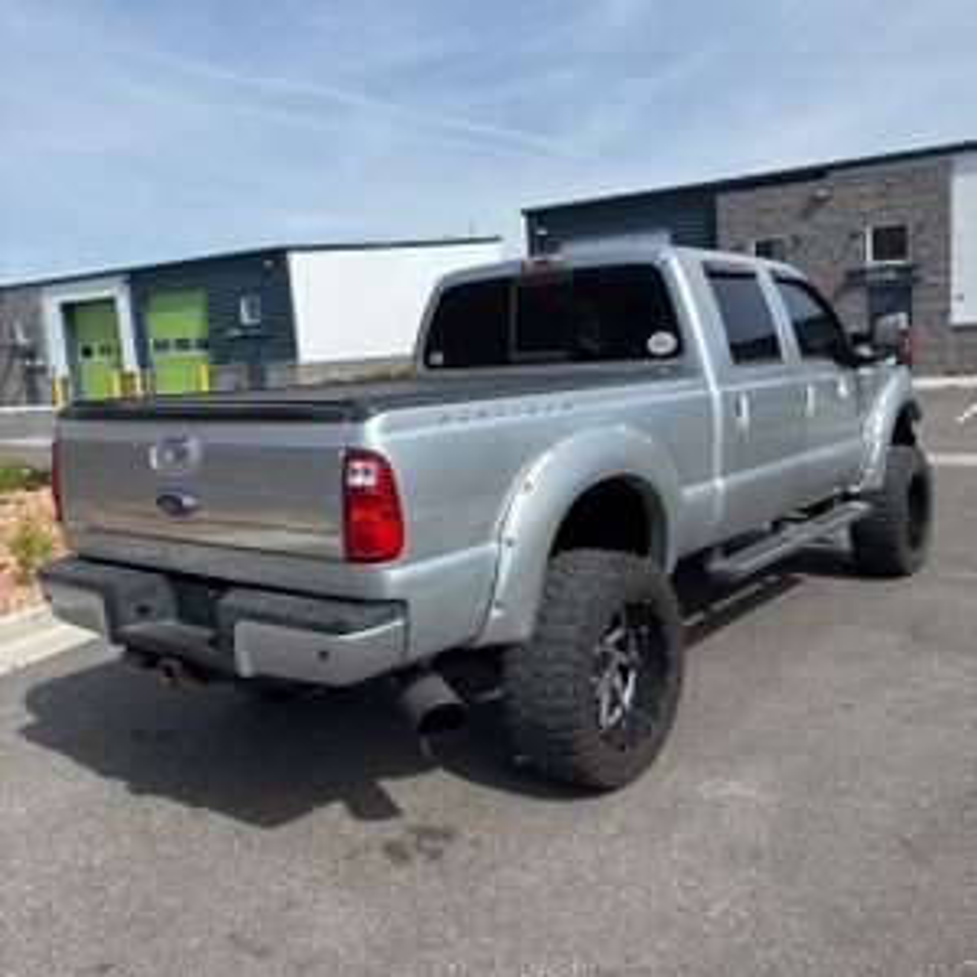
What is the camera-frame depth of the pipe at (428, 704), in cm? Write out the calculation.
Edges: (398, 704), (466, 704)
Actual span across the view ≈ 22.8 cm
Span in pixels = 466 - 398 = 68 px
Focal length ≈ 980 px
Distance from the camera = focal length · actual span / span in pixels = 980 · 22.8 / 68 = 328.6 cm
